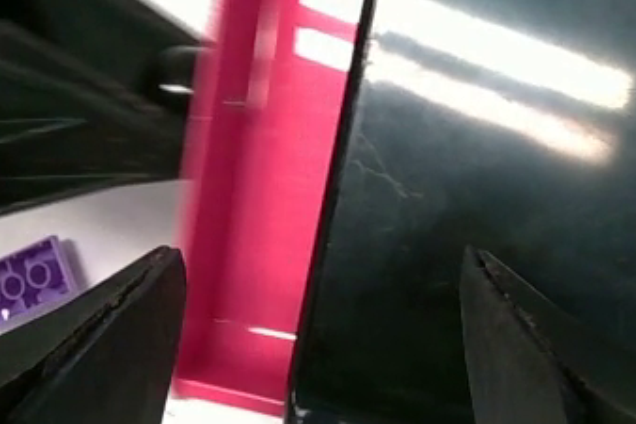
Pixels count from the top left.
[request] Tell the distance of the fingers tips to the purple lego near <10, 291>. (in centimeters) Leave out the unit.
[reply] 29.2
